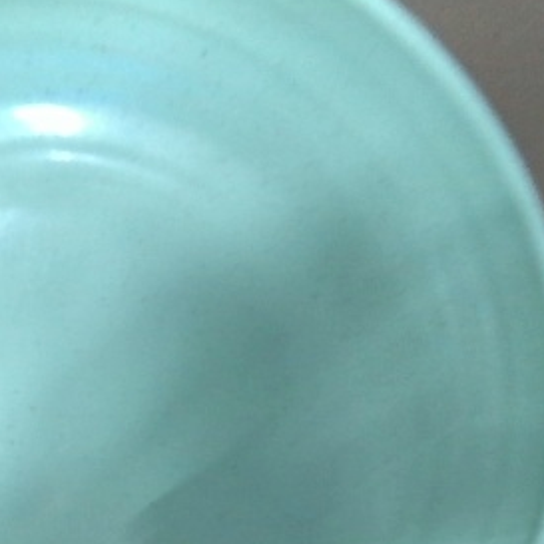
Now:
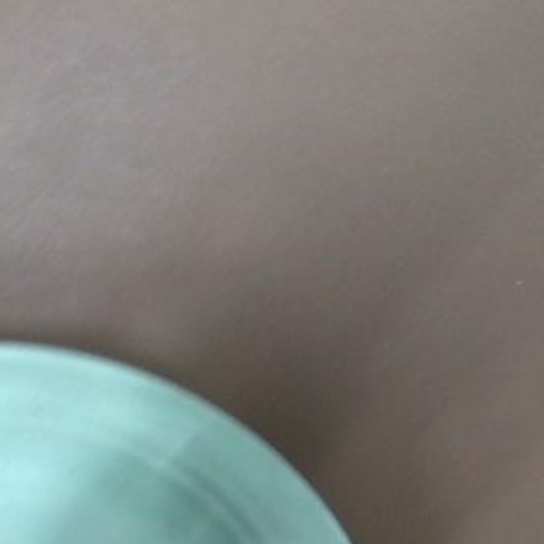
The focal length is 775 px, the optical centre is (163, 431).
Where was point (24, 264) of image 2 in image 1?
out of view
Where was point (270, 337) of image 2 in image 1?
[519, 37]
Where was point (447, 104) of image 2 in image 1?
out of view
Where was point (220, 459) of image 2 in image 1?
[435, 165]
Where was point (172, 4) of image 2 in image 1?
out of view
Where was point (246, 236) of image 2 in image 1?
out of view
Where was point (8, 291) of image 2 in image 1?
out of view
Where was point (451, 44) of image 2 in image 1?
out of view
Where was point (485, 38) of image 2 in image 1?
out of view
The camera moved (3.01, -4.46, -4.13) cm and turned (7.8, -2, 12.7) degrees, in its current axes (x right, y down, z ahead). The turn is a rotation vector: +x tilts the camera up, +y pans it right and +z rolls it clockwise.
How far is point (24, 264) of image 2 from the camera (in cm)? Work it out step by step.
Match in image 1: out of view, so can't triangulate
Depth by eye ≈ 18.5 cm
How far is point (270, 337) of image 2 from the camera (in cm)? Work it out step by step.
Match in image 1: (519, 37)
Lens distortion: small
With the camera's turn undone = (519, 37) rotated by (-7.8, 2, -12.7) degrees = (448, 90)
Disparity in y = 90 − 337 = -247 px
Pixels from centre = 90 − 431 = -341 px
Depth = (focal length × move down − pixels from centre × move ahead) ÷ disparity = (775 × (-4.46) − (-341) × (-4.13)) ÷ (-247) = (-3456.5 − 1408.33) ÷ (-247) = -4864.83 ÷ (-247) = 19.7 cm
